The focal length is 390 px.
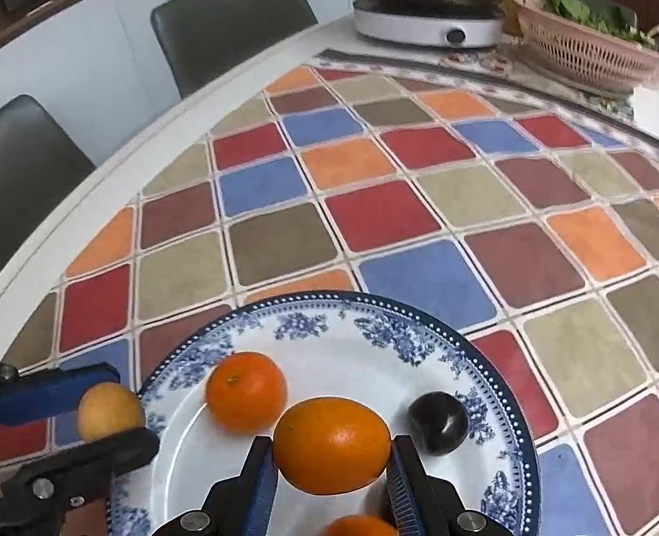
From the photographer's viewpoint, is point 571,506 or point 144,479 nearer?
point 571,506

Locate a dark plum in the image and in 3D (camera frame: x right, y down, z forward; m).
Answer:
(437, 421), at (0.048, 0.066, 0.160)

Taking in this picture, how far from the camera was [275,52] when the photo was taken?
586mm

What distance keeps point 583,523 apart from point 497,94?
45.0 cm

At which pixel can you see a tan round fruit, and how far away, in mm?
(108, 411), 118 mm

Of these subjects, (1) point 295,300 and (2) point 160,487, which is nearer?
(2) point 160,487

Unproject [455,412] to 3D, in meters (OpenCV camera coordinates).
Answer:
(0.057, 0.063, 0.161)

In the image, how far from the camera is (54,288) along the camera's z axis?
28.7cm

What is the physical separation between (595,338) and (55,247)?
0.459 m

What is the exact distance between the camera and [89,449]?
0.330 ft

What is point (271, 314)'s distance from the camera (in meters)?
0.224

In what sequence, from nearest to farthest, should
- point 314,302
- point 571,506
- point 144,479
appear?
point 571,506 → point 144,479 → point 314,302

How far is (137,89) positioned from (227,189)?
81.5 cm

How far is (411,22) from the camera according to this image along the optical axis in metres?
0.488

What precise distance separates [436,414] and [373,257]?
123 millimetres

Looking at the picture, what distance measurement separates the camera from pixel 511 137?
0.352m

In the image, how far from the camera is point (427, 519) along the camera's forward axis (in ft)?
0.232

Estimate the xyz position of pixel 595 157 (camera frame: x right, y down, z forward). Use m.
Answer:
(0.269, -0.128, 0.330)

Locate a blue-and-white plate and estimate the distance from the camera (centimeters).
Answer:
(357, 323), 21.6 centimeters

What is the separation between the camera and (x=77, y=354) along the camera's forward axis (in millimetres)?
239
